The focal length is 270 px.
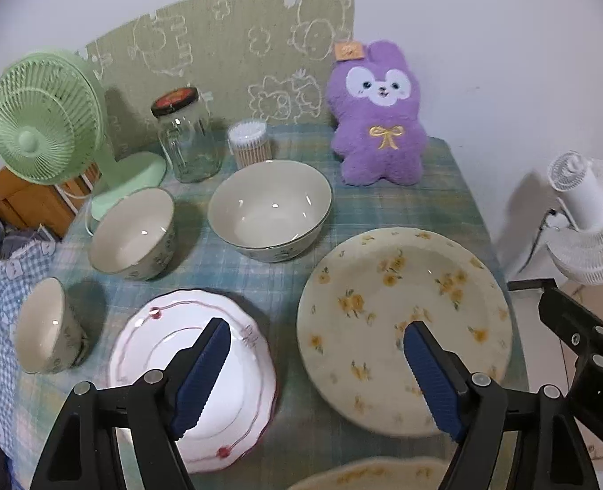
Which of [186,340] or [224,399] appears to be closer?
[224,399]

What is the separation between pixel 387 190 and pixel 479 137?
28.2 cm

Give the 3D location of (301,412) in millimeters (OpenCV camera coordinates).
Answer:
(-1, 147, 209)

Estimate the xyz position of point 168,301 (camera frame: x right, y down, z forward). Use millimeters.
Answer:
(-136, 57, 251)

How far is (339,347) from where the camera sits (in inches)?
8.65

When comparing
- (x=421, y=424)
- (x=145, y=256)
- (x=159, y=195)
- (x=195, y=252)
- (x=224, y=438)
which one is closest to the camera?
(x=421, y=424)

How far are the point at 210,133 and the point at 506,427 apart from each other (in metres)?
0.44

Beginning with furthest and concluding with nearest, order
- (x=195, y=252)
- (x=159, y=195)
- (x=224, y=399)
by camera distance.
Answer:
1. (x=195, y=252)
2. (x=159, y=195)
3. (x=224, y=399)

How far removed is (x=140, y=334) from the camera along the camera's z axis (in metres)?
0.24

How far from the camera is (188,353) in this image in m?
0.08

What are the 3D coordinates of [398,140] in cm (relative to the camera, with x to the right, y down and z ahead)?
(12.5, -13.6, 32.0)

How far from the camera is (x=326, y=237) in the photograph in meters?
0.32

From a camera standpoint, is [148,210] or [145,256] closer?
[145,256]

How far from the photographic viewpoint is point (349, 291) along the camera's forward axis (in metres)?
0.26

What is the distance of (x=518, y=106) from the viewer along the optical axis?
351 mm

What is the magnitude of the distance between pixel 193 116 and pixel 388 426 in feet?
1.37

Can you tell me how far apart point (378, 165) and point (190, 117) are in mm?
265

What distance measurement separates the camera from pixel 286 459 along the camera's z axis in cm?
18.3

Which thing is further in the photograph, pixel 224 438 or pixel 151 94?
pixel 151 94

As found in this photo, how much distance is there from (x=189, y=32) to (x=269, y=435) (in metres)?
0.55

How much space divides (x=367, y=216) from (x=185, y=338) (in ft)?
0.84

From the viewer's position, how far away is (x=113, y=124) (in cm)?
44.6

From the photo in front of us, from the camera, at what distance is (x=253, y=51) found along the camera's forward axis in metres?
0.35
